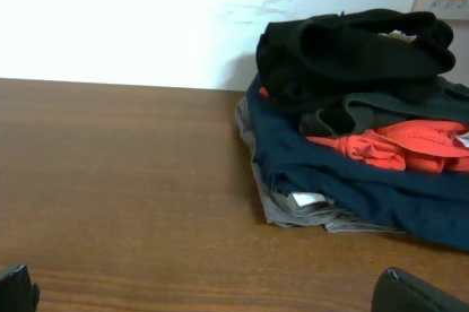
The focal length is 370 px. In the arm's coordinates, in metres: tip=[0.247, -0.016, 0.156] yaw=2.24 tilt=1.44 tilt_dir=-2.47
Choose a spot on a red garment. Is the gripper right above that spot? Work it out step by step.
Red garment: at (422, 145)
Where the gripper would land: below the image
Gap right in the image: about 0.210 m
Gap up in the image: about 0.237 m
Image right, in the arm's axes = (cos(yaw), sin(yaw)) = (cos(2.24), sin(2.24)) = (-0.620, 0.784)
Image up, in the arm's axes = (-sin(yaw), cos(yaw)) = (-0.784, -0.620)
Move = gap right * image right + gap up * image up = 0.210 * (-0.620, 0.784) + 0.237 * (-0.784, -0.620) = (-0.316, 0.018) m
New position = tip + move = (0.247, -0.016) + (-0.316, 0.018) = (-0.069, 0.002) m
Length of the move = sqrt((-0.316)^2 + 0.018^2) = 0.317 m
Lined up (within 0.02 m)? 0.317 >= 0.02, so no
